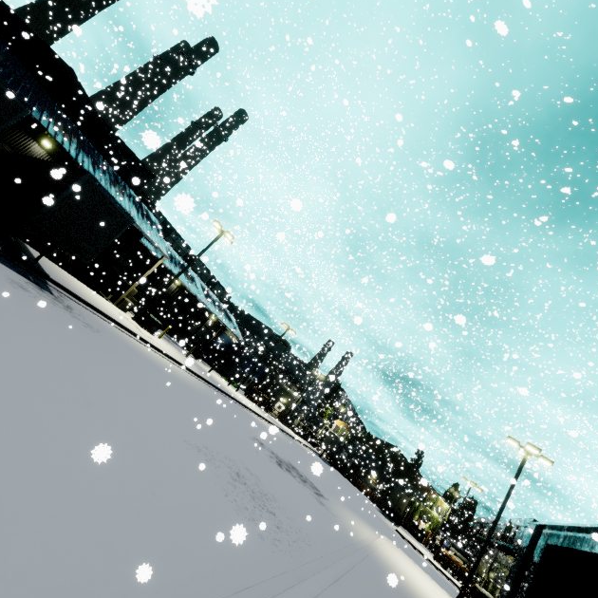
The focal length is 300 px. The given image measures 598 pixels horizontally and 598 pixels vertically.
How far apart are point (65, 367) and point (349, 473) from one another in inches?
2494

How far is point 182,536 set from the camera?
5.04 metres

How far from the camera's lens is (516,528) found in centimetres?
4032

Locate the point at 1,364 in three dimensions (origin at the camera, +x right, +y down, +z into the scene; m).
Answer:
(-5.38, 1.19, 5.50)

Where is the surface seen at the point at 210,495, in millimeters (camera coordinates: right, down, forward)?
(-2107, 4635, 7203)

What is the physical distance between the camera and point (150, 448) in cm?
701

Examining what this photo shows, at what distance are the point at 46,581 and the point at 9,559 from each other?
0.39 meters

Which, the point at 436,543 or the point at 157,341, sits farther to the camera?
the point at 436,543

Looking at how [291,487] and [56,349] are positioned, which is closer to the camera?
[56,349]

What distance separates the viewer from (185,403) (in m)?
13.3

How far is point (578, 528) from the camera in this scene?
811 centimetres

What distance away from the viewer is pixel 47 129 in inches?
696

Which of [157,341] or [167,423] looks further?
[157,341]

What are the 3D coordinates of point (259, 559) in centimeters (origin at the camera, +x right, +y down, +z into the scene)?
(-82, 537, 628)

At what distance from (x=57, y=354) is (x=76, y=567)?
6.05 m

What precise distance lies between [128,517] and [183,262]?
130 feet

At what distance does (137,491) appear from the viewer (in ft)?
17.1

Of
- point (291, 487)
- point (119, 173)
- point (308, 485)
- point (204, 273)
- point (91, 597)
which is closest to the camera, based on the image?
point (91, 597)

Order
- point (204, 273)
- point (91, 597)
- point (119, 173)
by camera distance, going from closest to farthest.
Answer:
point (91, 597) → point (119, 173) → point (204, 273)

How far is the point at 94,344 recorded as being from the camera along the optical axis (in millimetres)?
10958

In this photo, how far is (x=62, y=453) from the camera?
4.63m

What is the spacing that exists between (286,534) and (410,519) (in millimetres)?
57527

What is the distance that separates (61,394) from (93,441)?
1.40 m
